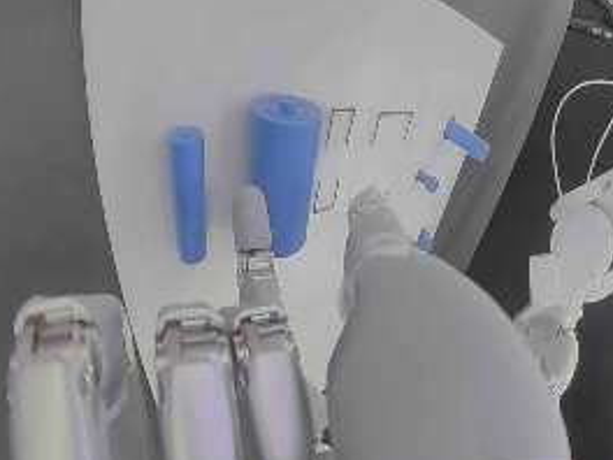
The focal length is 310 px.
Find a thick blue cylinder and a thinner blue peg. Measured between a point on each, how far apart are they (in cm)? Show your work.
Thick blue cylinder: at (284, 170), depth ~ 13.2 cm
Thinner blue peg: at (186, 193), depth ~ 12.0 cm
Offset across the image ~ 4.0 cm
Depth offset = 13.2 - 12.0 = 1.2 cm
Straight-line distance = sqrt(offset across the image**2 + depth offset**2) = sqrt(4.0**2 + 1.2**2) = 4.2 cm
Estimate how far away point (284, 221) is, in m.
0.147
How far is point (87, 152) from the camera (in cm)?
9.7
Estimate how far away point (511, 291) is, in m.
0.854
